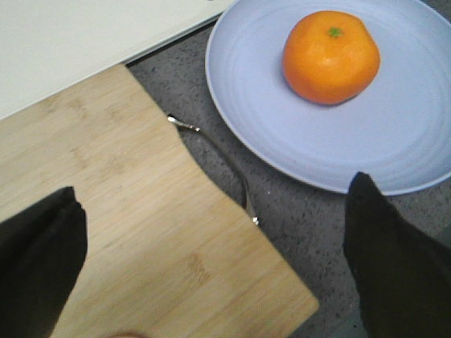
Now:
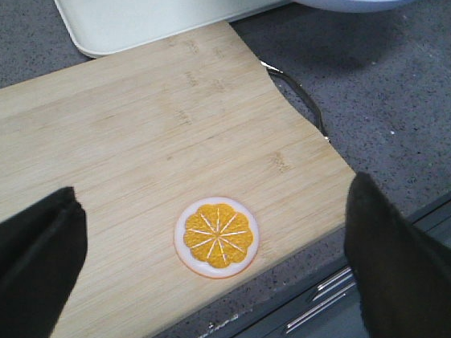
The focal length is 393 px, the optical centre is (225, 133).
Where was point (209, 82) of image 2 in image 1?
[104, 160]
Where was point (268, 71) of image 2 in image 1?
[180, 130]
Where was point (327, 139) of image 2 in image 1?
[256, 222]
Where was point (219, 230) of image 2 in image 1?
out of view
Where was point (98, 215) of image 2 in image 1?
out of view
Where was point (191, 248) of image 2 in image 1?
out of view
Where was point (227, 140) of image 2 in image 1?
[130, 247]
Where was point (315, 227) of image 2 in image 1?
out of view
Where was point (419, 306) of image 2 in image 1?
on the gripper
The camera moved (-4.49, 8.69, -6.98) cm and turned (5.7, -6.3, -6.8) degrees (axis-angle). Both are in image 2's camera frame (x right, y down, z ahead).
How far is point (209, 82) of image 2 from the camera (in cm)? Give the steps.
Match in image 1: (104, 160)
Lens distortion: small
With the camera's turn undone = (104, 160) rotated by (-5.7, 6.3, 6.8) degrees = (144, 187)
Disparity in y = 187 - 82 = 105 px
Pixels from centre = 187 - 133 = 54 px
Depth = (focal length * move down - pixels from centre * move ahead) / disparity = (393 * 8.69 - 54 * (-6.98)) / 105 = (3415.17 - (-376.92)) / 105 = 3792.09 / 105 = 36.1 cm
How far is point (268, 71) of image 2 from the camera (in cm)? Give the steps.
Match in image 1: (180, 130)
Lens distortion: small
With the camera's turn undone = (180, 130) rotated by (-5.7, 6.3, 6.8) degrees = (222, 166)
Disparity in y = 166 - 71 = 95 px
Pixels from centre = 166 - 133 = 33 px
Depth = (focal length * move down - pixels from centre * move ahead) / disparity = (393 * 8.69 - 33 * (-6.98)) / 95 = (3415.17 - (-230.34)) / 95 = 3645.51 / 95 = 38.4 cm
